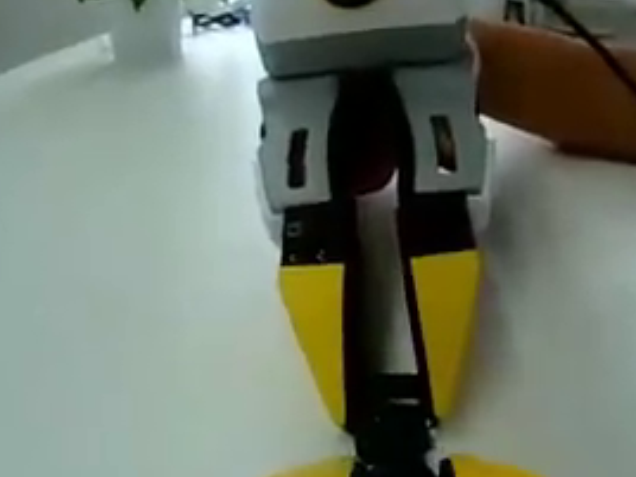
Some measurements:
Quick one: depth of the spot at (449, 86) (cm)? roughly 16.8 centimetres
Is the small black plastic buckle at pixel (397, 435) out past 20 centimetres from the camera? no
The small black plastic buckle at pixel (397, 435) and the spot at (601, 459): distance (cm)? roughly 5.8 centimetres
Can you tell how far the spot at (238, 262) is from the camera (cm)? roughly 22.7 centimetres
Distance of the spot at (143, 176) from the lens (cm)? roughly 32.7 centimetres
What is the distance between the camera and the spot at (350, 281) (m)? roughly 0.157 metres
